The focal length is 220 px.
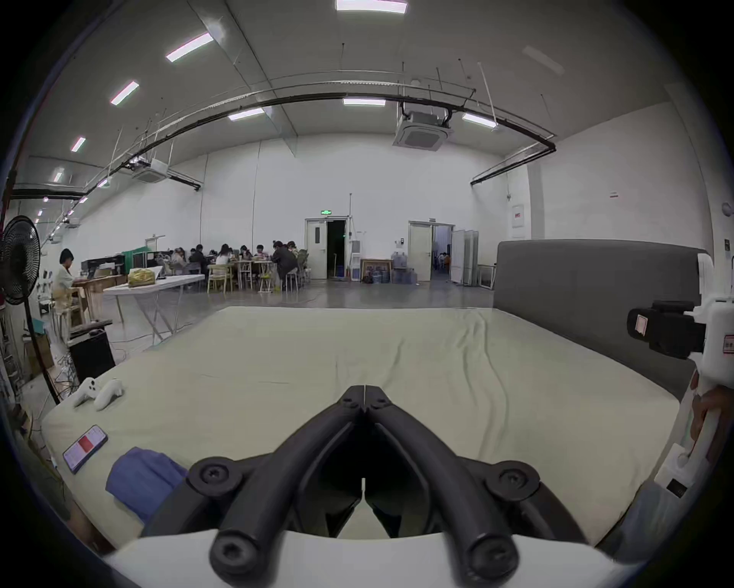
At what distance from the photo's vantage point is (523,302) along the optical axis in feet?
3.79

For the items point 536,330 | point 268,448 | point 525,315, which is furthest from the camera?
point 525,315

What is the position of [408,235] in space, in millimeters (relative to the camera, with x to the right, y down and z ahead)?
(1445, -2068, 7309)

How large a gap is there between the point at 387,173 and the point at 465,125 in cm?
328.2

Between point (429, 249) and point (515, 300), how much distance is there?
653.6cm

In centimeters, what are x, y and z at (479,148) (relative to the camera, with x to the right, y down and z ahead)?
(447.1, -578.7, 657.5)

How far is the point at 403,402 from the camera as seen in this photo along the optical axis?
0.49 m

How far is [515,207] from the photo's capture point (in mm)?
6707

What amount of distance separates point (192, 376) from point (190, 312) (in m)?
3.40

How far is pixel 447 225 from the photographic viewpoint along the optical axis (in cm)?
736.2

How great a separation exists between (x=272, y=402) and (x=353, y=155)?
26.531ft

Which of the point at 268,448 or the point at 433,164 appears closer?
the point at 268,448

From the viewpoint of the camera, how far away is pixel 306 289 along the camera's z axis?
5.38 metres

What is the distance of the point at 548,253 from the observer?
92.4 centimetres

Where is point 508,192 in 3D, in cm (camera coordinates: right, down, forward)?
(577.8, -416.8, 701.2)

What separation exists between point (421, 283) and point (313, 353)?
6.56 metres

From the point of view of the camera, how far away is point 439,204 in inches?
282.00

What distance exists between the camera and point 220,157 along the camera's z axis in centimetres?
619.7

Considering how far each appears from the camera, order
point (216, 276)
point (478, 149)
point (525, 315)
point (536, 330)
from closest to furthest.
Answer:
point (536, 330) → point (525, 315) → point (216, 276) → point (478, 149)

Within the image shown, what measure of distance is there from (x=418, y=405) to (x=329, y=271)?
286.22 inches

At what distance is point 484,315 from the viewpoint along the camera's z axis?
1266mm

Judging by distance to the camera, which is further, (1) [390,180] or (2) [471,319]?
(1) [390,180]

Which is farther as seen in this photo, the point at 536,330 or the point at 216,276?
the point at 216,276
